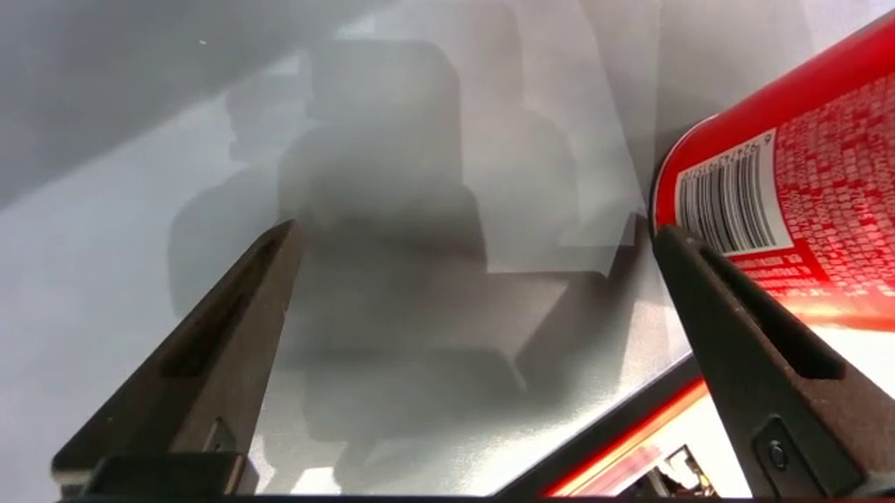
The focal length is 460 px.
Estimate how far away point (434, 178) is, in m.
0.14
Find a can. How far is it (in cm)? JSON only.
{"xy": [775, 180], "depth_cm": 9.9}
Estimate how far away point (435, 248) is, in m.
0.14
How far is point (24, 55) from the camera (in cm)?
13.3
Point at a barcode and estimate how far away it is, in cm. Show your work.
Pixel: (725, 201)
Endpoints: (722, 154), (737, 252)
Size in pixels = √((737 − 722)² + (252 − 154)²) = 99 px
Actual size ≈ 2.5 cm
Depth = focal length × actual size ÷ size in pixels = 460 × 2.5 ÷ 99 = 11.6 cm
